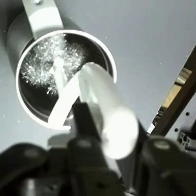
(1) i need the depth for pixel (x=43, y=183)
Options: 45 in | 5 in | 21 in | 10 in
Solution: 5 in
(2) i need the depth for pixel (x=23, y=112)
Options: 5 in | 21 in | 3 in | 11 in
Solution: 21 in
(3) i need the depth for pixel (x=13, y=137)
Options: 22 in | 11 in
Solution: 22 in
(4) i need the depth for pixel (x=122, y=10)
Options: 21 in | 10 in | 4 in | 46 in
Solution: 21 in
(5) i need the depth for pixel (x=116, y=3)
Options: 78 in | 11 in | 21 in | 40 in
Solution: 21 in
